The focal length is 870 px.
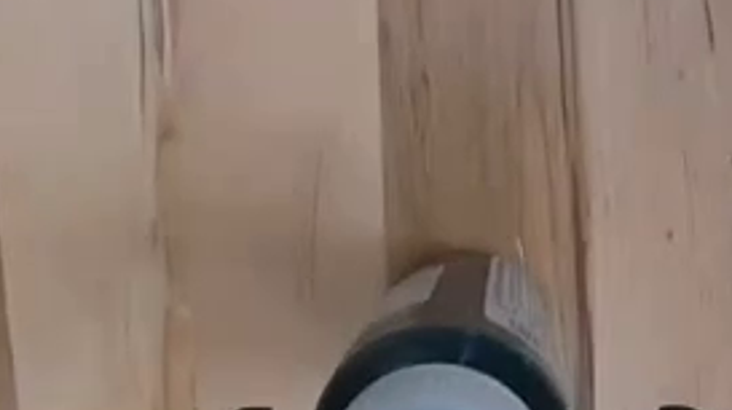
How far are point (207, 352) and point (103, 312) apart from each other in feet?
0.084

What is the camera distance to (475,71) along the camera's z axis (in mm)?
183

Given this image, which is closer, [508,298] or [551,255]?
[508,298]

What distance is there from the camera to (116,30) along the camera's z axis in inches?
7.62

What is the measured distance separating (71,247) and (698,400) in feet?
0.465

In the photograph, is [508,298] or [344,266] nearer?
[508,298]

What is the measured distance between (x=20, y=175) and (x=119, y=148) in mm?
24

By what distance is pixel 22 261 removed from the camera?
0.200 m

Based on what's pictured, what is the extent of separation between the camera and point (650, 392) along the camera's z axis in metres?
0.182

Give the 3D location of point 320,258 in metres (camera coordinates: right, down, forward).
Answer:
(-0.010, 0.012, 0.190)

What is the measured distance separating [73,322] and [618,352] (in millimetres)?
121

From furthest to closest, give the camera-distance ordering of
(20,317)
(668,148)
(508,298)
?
(20,317) > (668,148) > (508,298)

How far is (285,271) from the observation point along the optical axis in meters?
0.191

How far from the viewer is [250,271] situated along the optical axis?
0.193 metres

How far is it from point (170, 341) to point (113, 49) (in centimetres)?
6.5

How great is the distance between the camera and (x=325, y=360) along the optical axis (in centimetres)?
19.1

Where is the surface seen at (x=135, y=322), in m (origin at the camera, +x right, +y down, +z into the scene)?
(-0.052, 0.027, 0.197)

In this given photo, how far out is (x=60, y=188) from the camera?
198 mm

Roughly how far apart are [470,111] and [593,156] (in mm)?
27

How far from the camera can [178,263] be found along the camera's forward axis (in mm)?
195

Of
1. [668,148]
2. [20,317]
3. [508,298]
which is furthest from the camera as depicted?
[20,317]

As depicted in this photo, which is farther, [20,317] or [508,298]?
[20,317]

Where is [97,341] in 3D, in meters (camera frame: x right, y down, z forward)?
(-0.061, 0.031, 0.199)
